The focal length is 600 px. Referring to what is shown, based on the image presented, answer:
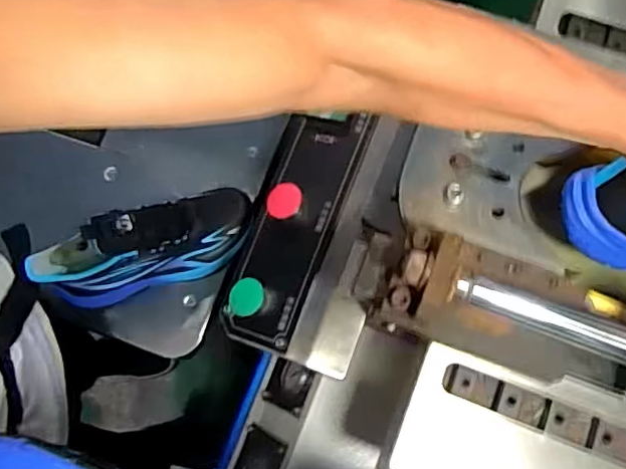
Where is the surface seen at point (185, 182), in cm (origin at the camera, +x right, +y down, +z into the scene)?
(-17.7, -7.2, 83.8)

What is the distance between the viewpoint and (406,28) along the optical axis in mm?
331

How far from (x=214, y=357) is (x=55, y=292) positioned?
0.701 metres

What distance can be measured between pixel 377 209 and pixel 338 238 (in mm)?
50

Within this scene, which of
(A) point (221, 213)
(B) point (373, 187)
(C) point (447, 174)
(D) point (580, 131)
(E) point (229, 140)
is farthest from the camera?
(E) point (229, 140)

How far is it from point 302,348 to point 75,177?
42.6 cm

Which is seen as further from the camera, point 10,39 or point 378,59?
point 378,59

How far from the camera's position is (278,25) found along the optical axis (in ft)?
0.977

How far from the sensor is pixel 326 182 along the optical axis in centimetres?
67.2

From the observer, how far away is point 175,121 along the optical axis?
0.994 feet

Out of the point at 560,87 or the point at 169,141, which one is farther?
the point at 169,141

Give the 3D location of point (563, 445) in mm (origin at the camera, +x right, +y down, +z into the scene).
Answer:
(202, 171, 489)

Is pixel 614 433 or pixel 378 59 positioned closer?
pixel 378 59

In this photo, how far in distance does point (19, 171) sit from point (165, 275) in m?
0.252

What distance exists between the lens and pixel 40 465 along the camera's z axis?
30.6 cm

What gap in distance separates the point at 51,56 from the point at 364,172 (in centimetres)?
42.9

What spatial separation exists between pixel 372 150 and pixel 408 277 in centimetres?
22.5

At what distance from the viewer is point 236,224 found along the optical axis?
2.477 ft

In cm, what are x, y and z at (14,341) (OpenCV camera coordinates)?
(-27.9, 10.1, 56.7)

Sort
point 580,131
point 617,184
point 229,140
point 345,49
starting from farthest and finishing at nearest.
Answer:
point 229,140, point 617,184, point 580,131, point 345,49

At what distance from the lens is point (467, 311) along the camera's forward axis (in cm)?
47.3

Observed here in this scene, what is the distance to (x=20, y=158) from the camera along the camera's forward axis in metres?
0.806

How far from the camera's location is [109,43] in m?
0.250
